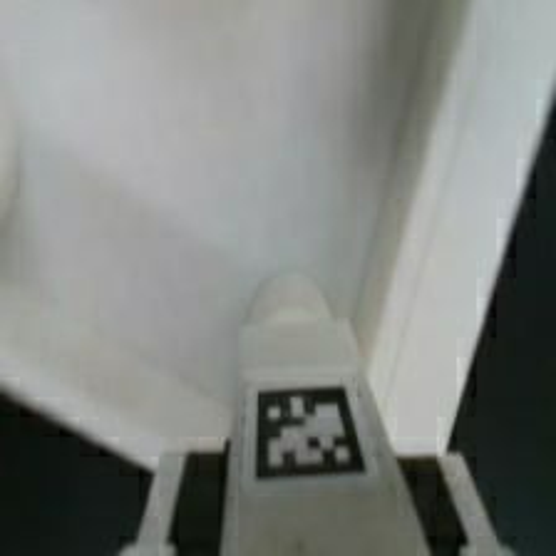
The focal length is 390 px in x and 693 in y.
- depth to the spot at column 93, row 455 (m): 0.15
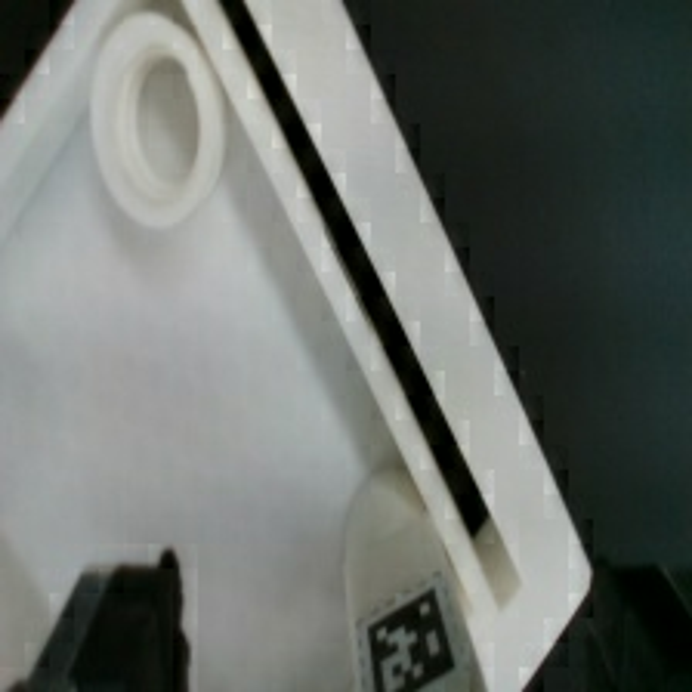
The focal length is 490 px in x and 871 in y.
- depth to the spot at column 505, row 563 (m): 0.17
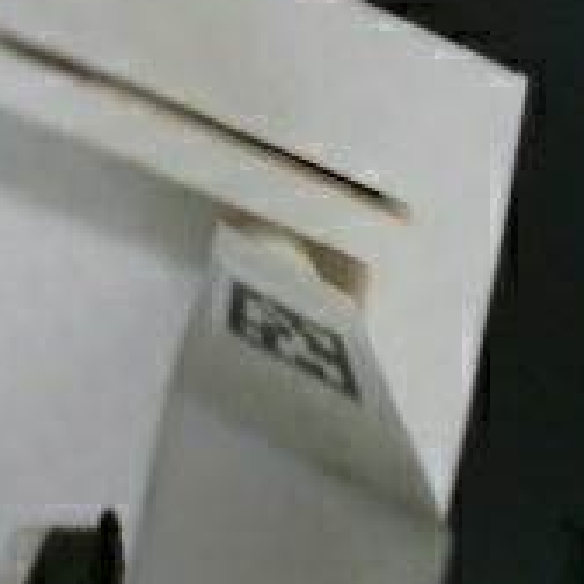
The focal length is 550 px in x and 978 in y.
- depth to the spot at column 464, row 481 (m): 0.15
